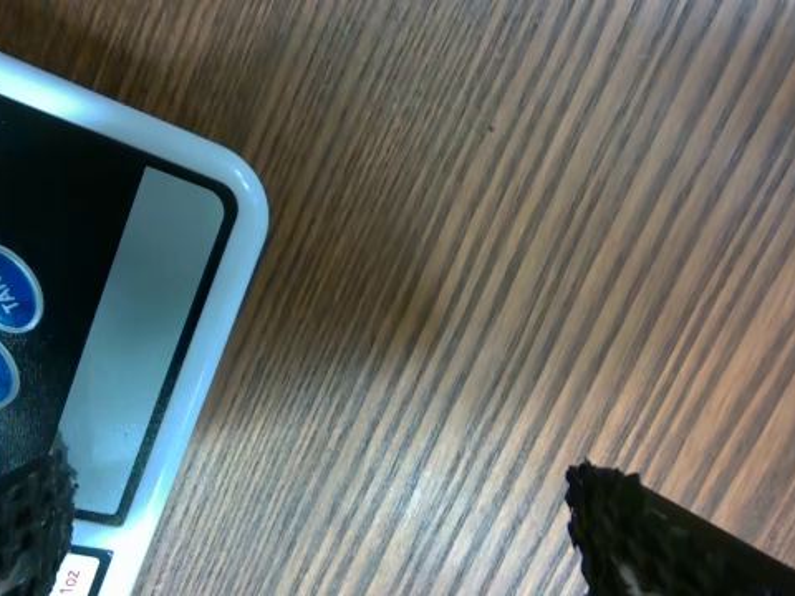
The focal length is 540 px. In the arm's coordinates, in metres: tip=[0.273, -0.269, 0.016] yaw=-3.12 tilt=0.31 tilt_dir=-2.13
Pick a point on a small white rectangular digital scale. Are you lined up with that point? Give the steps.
Small white rectangular digital scale: at (37, 229)
Going straight down, the gripper lands at: (307, 423)
Error right in the image ≈ -0.046 m
Error up in the image ≈ 0.046 m
Image right, in the arm's axes = (cos(yaw), sin(yaw)) = (cos(-3.12), sin(-3.12)) = (-1.000, -0.022)
Image up, in the arm's axes = (-sin(yaw), cos(yaw)) = (0.022, -1.000)
Move = error right · image right + error up · image up = -0.046 · (-1.000, -0.022) + 0.046 · (0.022, -1.000) = (0.047, -0.045) m
New position = tip + move = (0.273, -0.269) + (0.047, -0.045) = (0.320, -0.314) m
Length of the move = √(0.047² + (-0.045)²) = 0.065 m
Lined up (within 0.02 m)? 0.065 ≥ 0.02, so no
